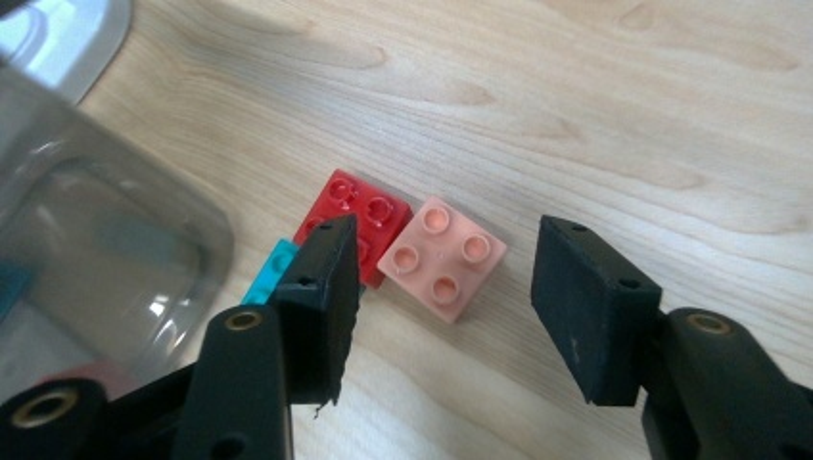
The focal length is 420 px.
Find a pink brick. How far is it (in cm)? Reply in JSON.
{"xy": [441, 257], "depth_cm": 13.9}
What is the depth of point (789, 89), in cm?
15.3
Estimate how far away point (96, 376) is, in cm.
16.5
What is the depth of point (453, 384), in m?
0.145
